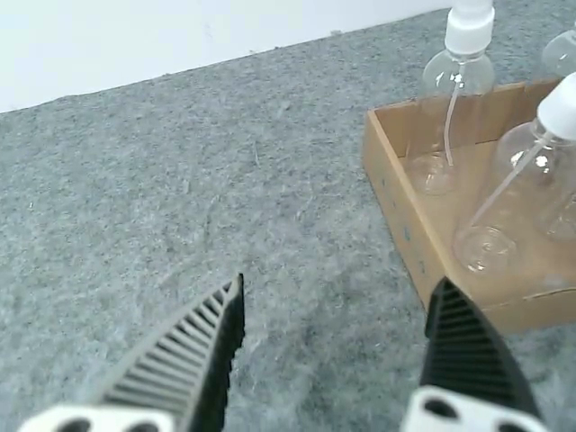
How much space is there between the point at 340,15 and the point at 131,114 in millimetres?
264

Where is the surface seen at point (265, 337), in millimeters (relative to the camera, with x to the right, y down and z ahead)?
(-13, 70, 241)

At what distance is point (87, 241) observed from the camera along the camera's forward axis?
307 millimetres

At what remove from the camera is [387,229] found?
0.283 meters

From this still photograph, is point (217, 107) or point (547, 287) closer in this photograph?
point (547, 287)

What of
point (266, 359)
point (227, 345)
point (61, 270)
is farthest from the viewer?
point (61, 270)

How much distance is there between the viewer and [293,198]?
1.030 feet

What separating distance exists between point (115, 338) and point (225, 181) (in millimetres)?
146

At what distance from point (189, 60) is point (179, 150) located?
0.150 meters

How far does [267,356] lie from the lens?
0.762ft

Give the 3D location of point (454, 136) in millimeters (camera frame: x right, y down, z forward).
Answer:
(113, -56, 274)

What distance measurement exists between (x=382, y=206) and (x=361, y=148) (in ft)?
0.244

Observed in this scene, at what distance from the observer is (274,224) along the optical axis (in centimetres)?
29.8

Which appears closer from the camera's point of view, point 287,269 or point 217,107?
point 287,269

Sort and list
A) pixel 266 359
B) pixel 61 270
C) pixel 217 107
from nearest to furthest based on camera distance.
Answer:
pixel 266 359 < pixel 61 270 < pixel 217 107

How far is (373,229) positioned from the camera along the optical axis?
28.5 cm

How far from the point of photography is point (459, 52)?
22.3 centimetres

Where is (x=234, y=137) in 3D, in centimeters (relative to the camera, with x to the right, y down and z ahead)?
(-4.9, -7.6, 37.5)

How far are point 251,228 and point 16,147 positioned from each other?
0.274m

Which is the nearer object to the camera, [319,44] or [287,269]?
[287,269]

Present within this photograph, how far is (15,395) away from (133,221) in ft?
0.443

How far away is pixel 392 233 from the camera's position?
27.3 cm

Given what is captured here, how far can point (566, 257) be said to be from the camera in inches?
10.04
